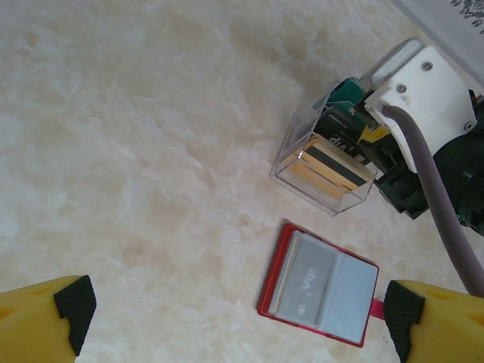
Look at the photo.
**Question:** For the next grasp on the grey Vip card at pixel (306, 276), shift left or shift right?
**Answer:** Right

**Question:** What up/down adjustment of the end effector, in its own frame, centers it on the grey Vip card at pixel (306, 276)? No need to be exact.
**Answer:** 17cm down

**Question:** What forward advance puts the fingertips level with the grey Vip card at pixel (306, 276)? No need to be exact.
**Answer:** 19cm

